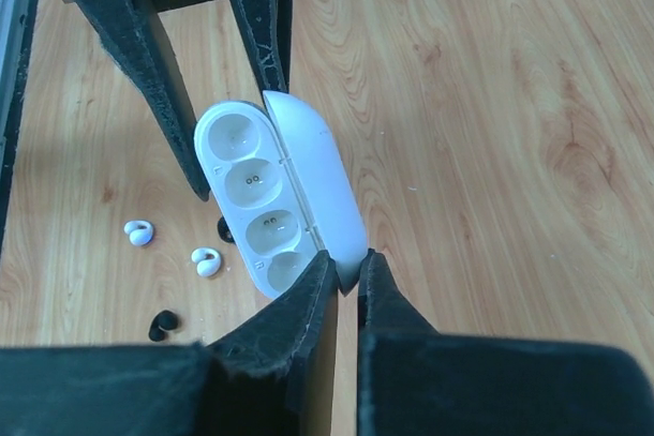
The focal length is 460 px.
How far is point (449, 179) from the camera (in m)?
0.40
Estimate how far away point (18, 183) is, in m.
0.49
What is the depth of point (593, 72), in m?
0.41
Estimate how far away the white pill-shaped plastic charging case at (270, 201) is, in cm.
13.9
